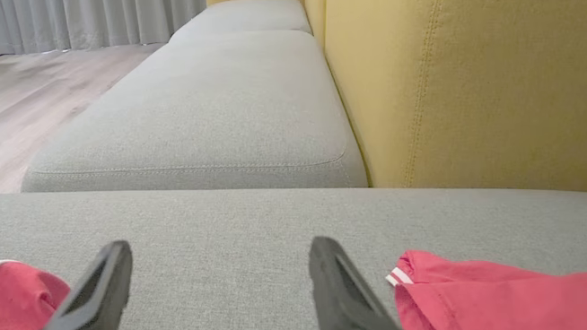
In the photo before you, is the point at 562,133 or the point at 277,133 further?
the point at 277,133

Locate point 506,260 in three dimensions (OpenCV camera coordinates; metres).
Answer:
(0.166, 0.077, 0.374)

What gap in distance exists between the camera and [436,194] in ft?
1.650

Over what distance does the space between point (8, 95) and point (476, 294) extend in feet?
9.412

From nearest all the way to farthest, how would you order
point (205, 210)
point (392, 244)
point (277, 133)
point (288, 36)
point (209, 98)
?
point (392, 244), point (205, 210), point (277, 133), point (209, 98), point (288, 36)

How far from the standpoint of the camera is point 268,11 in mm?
2190

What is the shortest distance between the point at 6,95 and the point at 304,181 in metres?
2.531

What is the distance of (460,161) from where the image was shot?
0.602 m

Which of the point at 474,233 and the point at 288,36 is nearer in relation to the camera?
the point at 474,233

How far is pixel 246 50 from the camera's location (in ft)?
4.080

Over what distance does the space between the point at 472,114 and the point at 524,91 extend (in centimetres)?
5.7

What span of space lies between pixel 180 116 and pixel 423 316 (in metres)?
0.583

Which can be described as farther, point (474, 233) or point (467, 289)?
point (474, 233)

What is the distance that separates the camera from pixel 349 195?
49.2 centimetres

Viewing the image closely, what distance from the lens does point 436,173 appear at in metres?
0.614

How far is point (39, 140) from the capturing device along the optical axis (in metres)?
1.734

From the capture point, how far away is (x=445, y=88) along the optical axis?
57.1cm

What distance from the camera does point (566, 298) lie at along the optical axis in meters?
0.285

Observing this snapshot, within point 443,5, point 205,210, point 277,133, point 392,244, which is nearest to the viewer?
point 392,244

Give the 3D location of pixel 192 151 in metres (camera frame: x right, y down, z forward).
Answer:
(-0.156, -0.021, 0.674)

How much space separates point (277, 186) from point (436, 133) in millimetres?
220

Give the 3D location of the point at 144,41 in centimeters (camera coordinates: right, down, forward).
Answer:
(-127.8, -106.6, 378.7)

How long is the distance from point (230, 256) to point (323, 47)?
133.7cm
